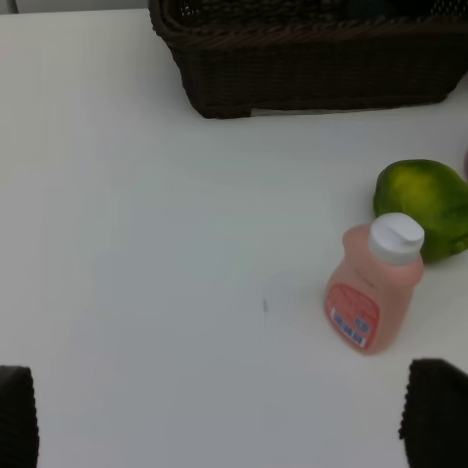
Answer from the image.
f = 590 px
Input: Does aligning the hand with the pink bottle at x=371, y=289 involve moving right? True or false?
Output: true
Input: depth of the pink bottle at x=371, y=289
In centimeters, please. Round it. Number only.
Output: 34
